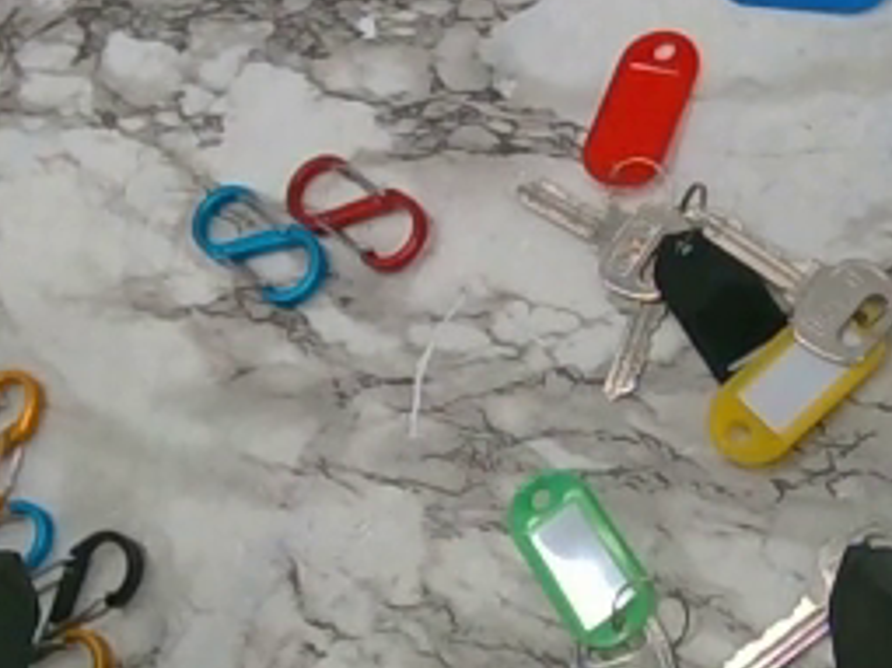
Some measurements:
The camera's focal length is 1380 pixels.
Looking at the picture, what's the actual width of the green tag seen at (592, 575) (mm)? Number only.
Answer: 22
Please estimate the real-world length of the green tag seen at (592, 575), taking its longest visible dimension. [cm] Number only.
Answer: 4.7
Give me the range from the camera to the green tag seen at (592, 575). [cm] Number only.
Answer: 32.7
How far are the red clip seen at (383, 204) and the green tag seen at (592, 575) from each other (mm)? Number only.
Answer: 125
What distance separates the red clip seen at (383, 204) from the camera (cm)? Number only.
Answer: 38.5
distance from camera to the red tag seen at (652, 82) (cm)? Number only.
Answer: 36.4
